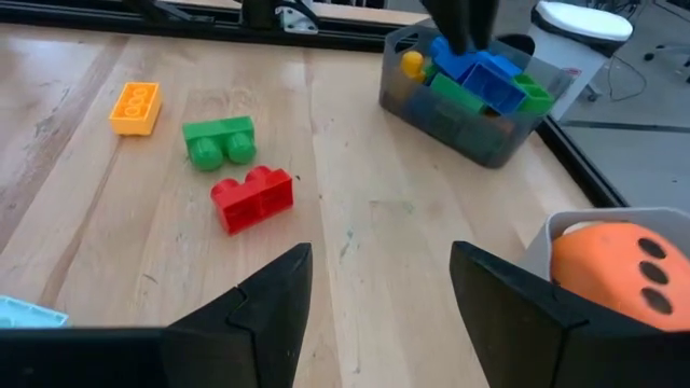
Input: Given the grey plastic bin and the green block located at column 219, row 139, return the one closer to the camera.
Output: the green block
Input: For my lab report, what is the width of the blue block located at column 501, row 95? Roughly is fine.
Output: 3 cm
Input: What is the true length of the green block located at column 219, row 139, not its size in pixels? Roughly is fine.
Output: 6 cm
